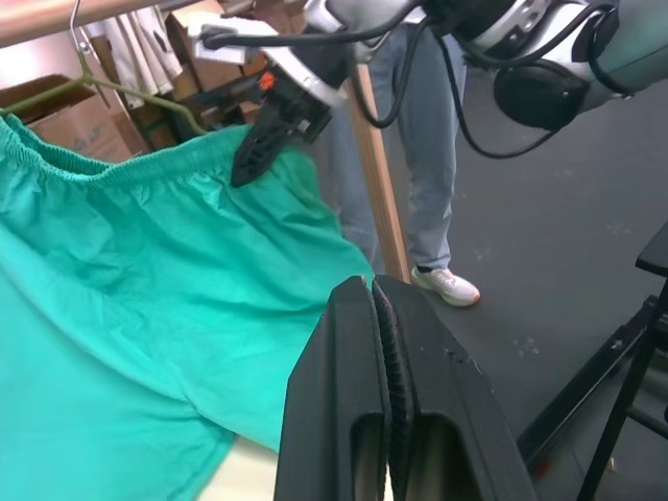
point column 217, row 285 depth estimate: 13.9 in.
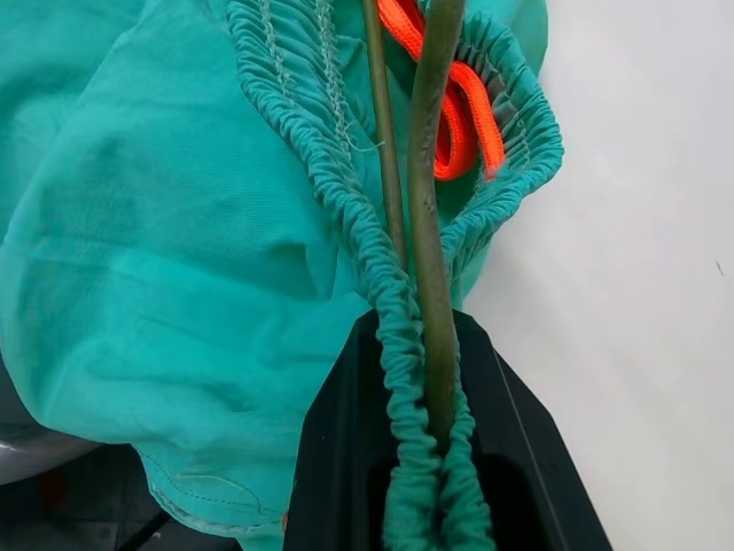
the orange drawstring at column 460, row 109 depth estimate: 4.0 in.
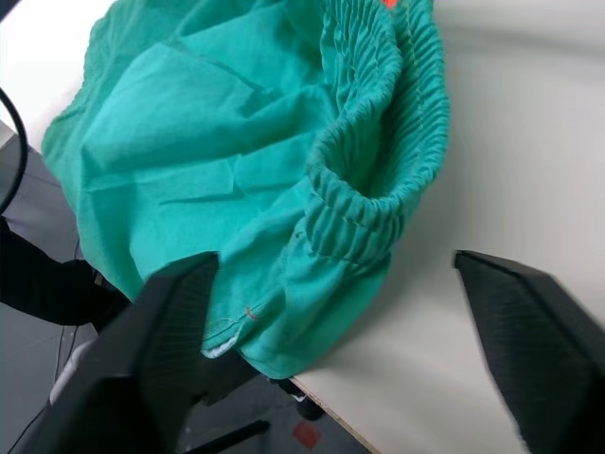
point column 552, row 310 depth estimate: 2.7 in.
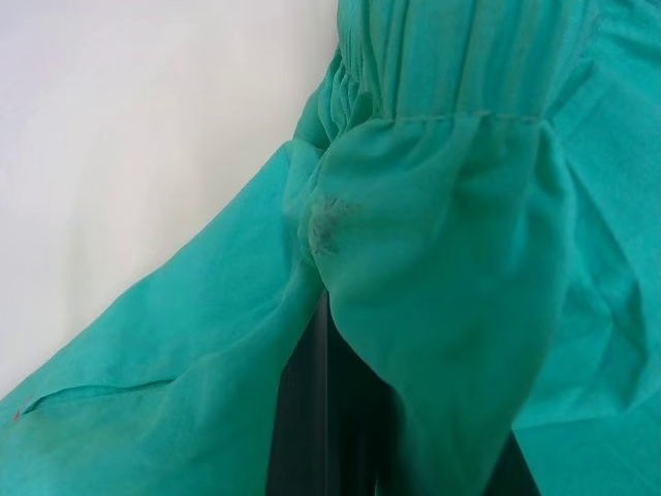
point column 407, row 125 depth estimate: 2.7 in.
